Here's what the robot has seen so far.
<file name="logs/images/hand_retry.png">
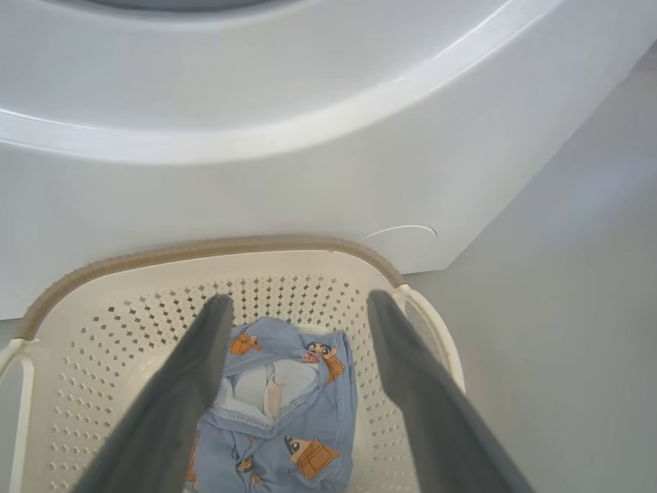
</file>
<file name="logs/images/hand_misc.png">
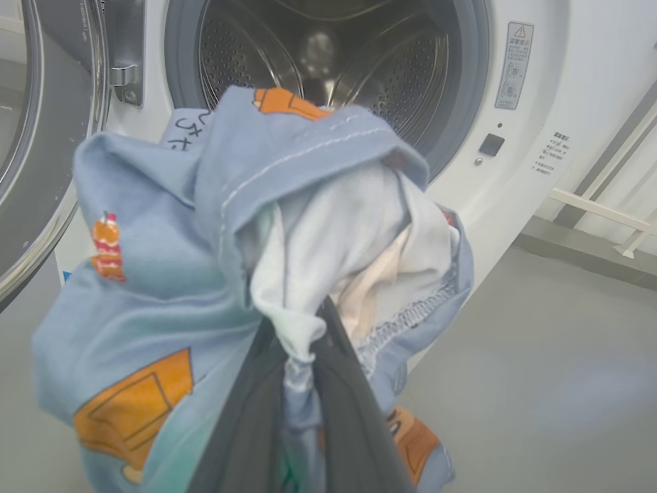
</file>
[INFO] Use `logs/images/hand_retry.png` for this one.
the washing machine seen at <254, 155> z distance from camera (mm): 229
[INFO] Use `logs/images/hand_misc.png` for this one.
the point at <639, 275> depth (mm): 1424
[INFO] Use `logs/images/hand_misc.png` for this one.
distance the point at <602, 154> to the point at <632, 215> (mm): 307
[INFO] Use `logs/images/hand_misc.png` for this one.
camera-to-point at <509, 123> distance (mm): 393
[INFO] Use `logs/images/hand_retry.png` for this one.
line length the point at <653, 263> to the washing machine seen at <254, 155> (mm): 658
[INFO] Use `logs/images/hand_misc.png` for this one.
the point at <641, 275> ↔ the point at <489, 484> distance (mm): 1338
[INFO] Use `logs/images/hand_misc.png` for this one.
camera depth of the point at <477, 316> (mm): 910
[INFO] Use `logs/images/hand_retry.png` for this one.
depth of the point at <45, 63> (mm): 159
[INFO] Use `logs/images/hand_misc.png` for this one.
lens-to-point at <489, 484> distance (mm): 566
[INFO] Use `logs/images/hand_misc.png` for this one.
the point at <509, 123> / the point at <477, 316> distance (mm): 630
